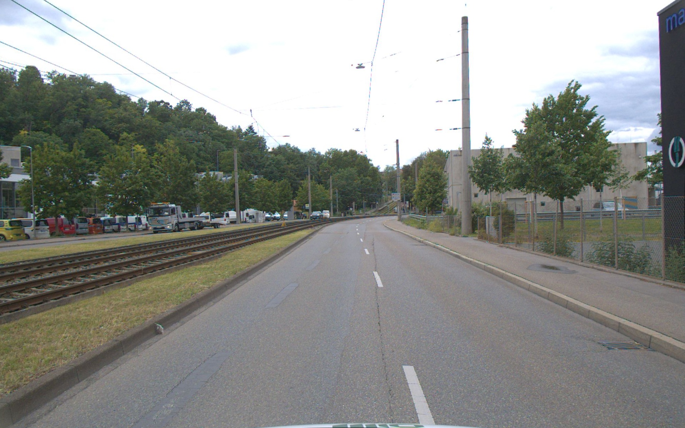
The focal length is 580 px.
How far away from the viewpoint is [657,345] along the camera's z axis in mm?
6845

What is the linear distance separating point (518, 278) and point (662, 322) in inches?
203

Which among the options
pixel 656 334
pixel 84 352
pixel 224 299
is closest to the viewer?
pixel 84 352

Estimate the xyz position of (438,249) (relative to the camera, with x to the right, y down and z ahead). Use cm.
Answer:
(365, 149, 2332)

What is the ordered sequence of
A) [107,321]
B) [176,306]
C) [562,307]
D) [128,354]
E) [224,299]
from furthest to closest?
[224,299], [562,307], [176,306], [107,321], [128,354]

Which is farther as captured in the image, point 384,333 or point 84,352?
point 384,333

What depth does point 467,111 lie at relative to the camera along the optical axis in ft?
113

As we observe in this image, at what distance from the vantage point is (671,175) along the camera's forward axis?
59.0 feet

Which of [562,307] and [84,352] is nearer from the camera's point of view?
[84,352]

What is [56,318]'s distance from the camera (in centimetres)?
814

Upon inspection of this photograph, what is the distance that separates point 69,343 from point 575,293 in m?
8.01

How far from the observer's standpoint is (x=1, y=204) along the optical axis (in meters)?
72.9

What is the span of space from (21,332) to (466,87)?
30447 mm

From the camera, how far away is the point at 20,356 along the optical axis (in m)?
5.77

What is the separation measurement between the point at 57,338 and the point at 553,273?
10213 millimetres

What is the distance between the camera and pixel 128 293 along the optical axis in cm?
1034

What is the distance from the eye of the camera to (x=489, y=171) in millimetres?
32281

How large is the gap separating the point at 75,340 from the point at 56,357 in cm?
86

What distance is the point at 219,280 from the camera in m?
11.7

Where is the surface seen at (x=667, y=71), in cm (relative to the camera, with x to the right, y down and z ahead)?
(1000, -415, 1805)

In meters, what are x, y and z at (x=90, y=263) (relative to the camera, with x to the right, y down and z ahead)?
(-8.19, 1.61, 18.28)

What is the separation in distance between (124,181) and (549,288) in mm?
55218

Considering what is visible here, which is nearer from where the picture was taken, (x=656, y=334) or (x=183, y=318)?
(x=656, y=334)
